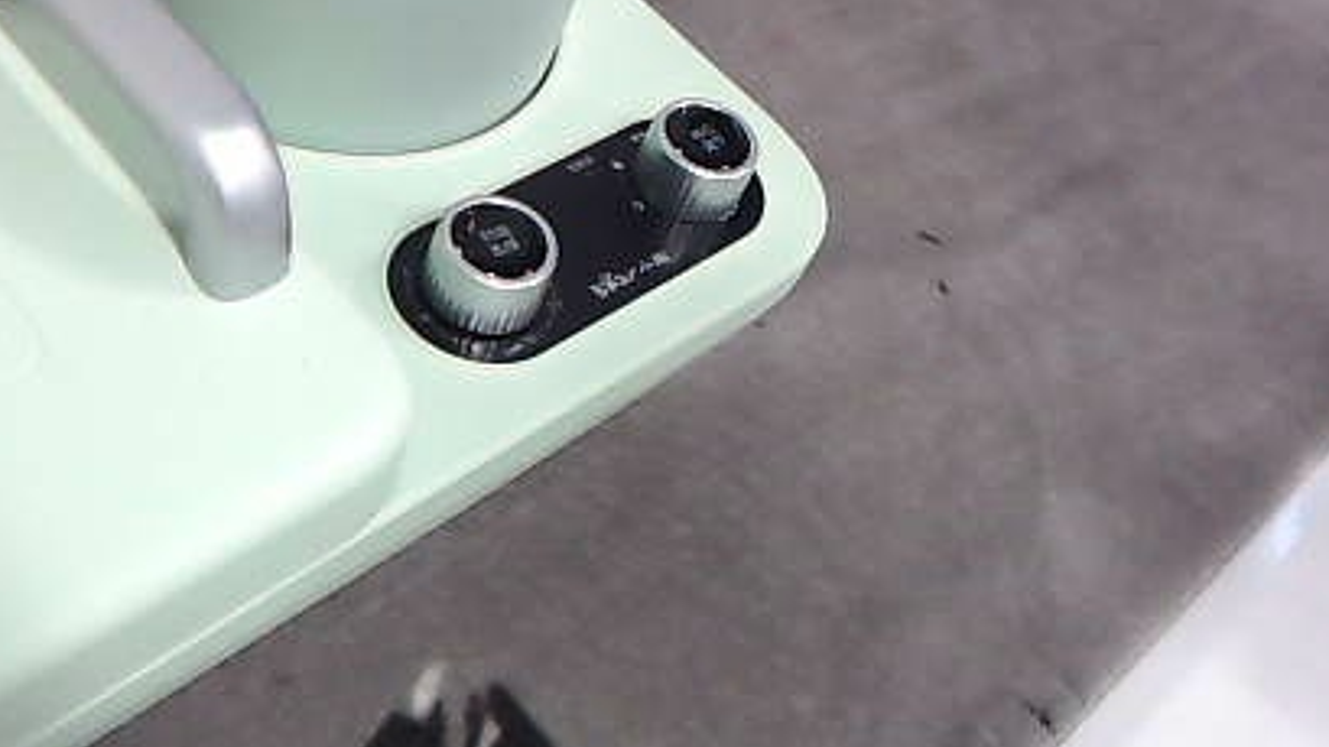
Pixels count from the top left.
[INFO] the knob seen at <492, 245>_width: 3.1 centimetres
[INFO] the knob seen at <492, 245> camera depth: 37.9 centimetres
